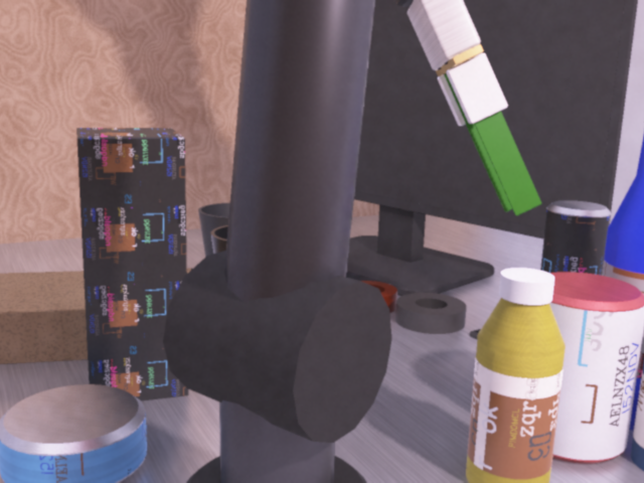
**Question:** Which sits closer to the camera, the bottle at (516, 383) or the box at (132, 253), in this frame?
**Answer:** the bottle

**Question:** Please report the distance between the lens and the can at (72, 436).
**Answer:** 41.8 cm

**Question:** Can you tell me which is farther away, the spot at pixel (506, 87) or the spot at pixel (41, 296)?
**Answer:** the spot at pixel (506, 87)

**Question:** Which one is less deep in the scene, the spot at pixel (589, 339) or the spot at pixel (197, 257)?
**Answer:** the spot at pixel (589, 339)

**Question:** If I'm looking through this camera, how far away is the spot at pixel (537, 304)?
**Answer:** 40.7 cm

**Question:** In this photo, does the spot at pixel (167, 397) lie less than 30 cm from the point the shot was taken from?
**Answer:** no

